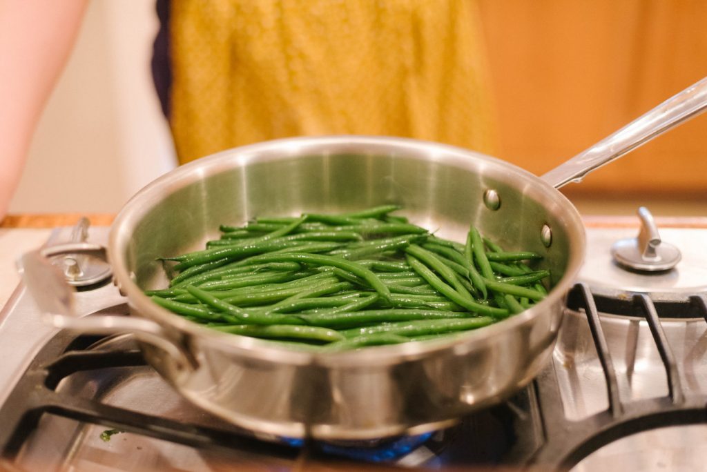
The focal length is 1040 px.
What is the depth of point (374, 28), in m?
0.974
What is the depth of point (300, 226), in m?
0.758
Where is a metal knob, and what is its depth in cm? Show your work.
Location: (645, 248)
Edges: (616, 241), (679, 259)
Apparent span = √((679 − 616)² + (259 − 241)²) = 66 px
True span ≈ 4.5 cm
Distance from the camera = focal length × true span ÷ apparent span = 1040 × 4.5 ÷ 66 = 70.9 cm
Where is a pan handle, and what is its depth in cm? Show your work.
Location: (65, 310)
Edges: (18, 261), (192, 366)
Apparent span = √((192 − 18)² + (366 − 261)²) = 203 px
True span ≈ 10.8 cm
Distance from the camera = focal length × true span ÷ apparent span = 1040 × 10.8 ÷ 203 = 55.3 cm
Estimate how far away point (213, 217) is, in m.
0.746
